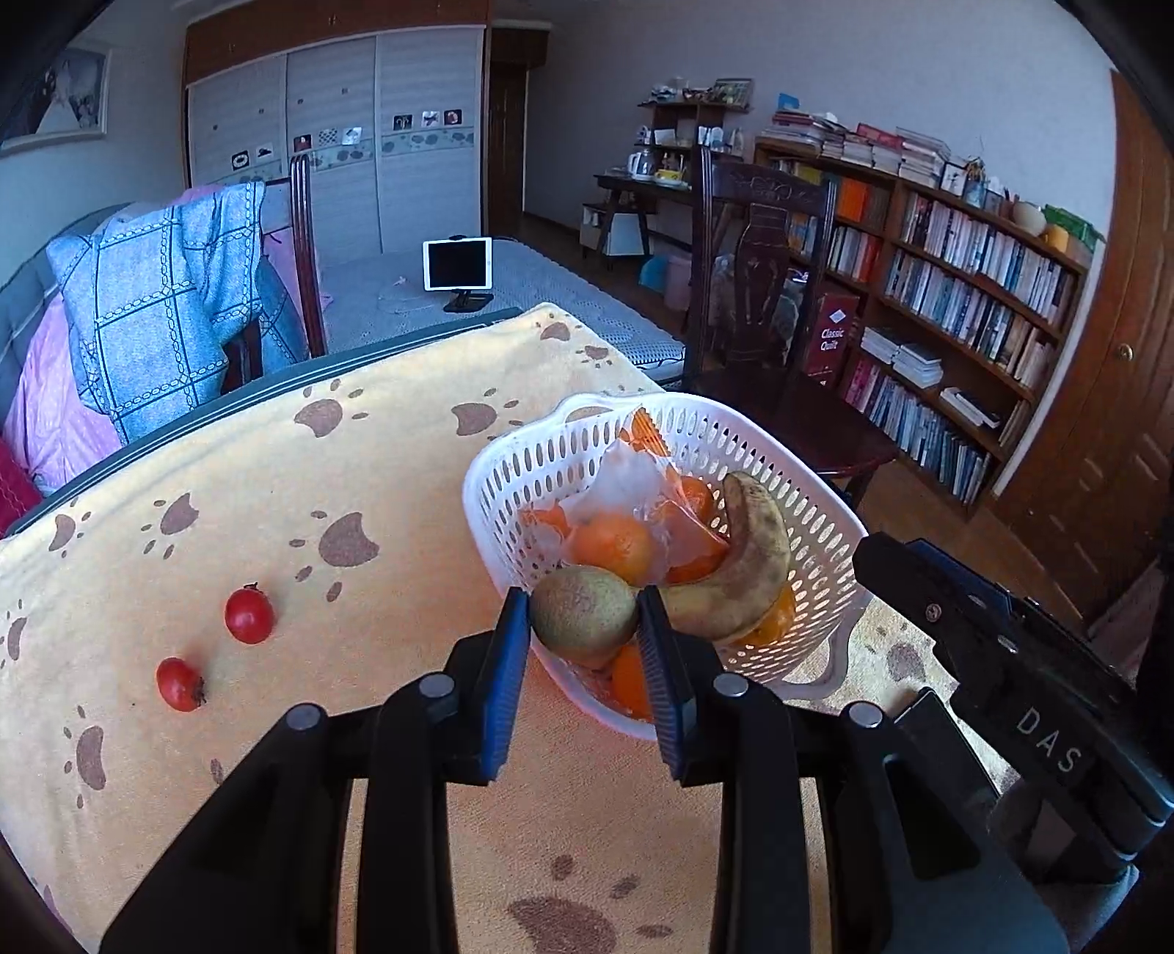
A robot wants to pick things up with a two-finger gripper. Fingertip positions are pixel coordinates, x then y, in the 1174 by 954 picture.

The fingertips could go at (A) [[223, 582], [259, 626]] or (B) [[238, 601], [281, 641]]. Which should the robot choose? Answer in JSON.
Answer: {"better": "B", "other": "finger_hits_object"}

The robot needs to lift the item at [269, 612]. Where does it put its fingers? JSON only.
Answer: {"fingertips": [[227, 655], [275, 584]]}

